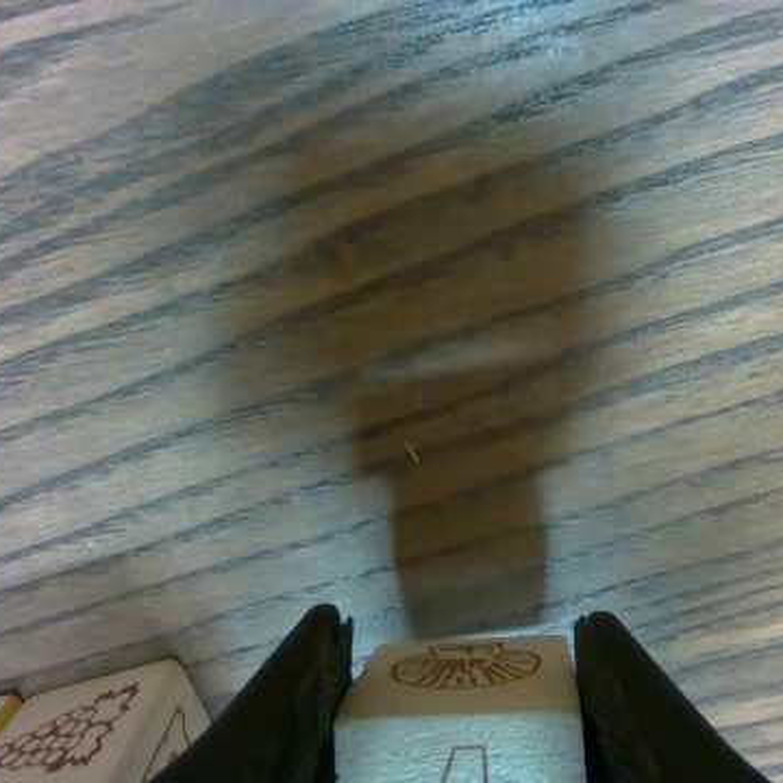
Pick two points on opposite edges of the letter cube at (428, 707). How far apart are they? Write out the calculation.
Physical span ≈ 2.7 cm
Edges: (342, 707), (579, 707)
Span in pixels = 579 - 342 = 237 px
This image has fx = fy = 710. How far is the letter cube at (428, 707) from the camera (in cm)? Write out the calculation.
Depth = focal length × physical span / span in pixels = 710 × 2.7 / 237 = 8.1 cm
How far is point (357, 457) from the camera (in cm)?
11.4
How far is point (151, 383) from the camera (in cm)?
10.9
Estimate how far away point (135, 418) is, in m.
0.110
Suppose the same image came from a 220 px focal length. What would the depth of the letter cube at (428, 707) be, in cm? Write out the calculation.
Depth = focal length × physical span / span in pixels = 220 × 2.7 / 237 = 2.5 cm
